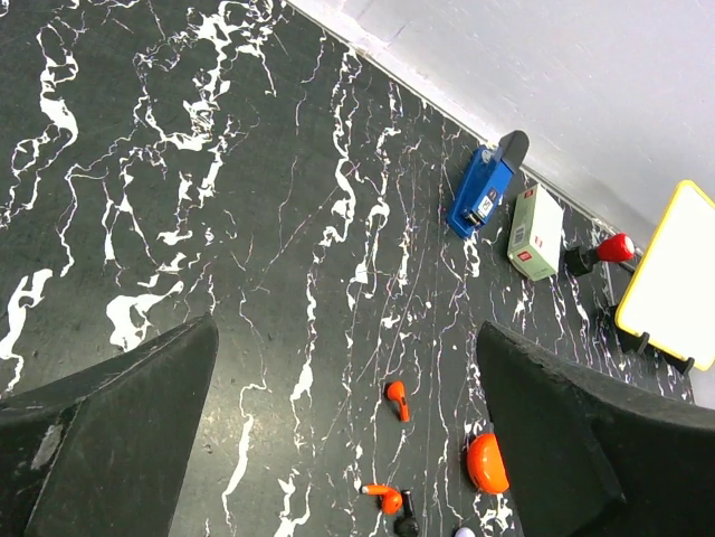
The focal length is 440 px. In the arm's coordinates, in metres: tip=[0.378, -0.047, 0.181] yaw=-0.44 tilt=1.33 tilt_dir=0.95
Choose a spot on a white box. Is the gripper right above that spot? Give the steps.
White box: pixel (534, 239)
Going straight down, the gripper lands at: (192, 385)
Gap right in the picture ~ 0.342 m
Gap up in the picture ~ 0.186 m
Picture right, in the arm's axes = (cos(yaw), sin(yaw)) = (cos(-0.44), sin(-0.44)) = (0.905, -0.426)
Picture up, in the arm's axes = (-sin(yaw), cos(yaw)) = (0.426, 0.905)
Move = gap right * picture right + gap up * picture up = 0.342 * (0.905, -0.426) + 0.186 * (0.426, 0.905) = (0.389, 0.023) m
Target = tip + move = (0.378, -0.047) + (0.389, 0.023) = (0.767, -0.024) m
Distance to move = sqrt(0.389**2 + 0.023**2) = 0.390 m
Lined up (within 0.02 m)? 0.390 >= 0.02, so no
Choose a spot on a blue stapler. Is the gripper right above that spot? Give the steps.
Blue stapler: pixel (487, 176)
Going straight down, the gripper lands at: (192, 385)
Gap right in the picture ~ 0.271 m
Gap up in the picture ~ 0.242 m
Picture right, in the arm's axes = (cos(yaw), sin(yaw)) = (cos(-0.44), sin(-0.44)) = (0.905, -0.426)
Picture up, in the arm's axes = (-sin(yaw), cos(yaw)) = (0.426, 0.905)
Move = gap right * picture right + gap up * picture up = 0.271 * (0.905, -0.426) + 0.242 * (0.426, 0.905) = (0.348, 0.104) m
Target = tip + move = (0.378, -0.047) + (0.348, 0.104) = (0.726, 0.057) m
Distance to move = sqrt(0.348**2 + 0.104**2) = 0.363 m
Lined up (within 0.02 m)? 0.363 >= 0.02, so no
